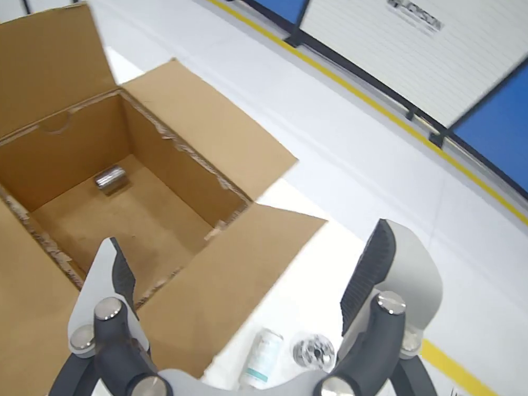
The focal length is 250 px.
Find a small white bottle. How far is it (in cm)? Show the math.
Location: (262, 357)
Edge pixels: (247, 356), (274, 367)
Span in pixels = sqrt((274 - 247)^2 + (367 - 356)^2) = 29 px
Actual span: about 4.6 cm
Depth = focal length * actual span / span in pixels = 250 * 4.6 / 29 = 39.7 cm
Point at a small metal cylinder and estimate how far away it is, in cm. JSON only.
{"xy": [110, 180], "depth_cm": 46.7}
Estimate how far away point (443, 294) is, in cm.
133.9
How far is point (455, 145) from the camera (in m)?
2.082
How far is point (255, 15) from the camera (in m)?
2.255
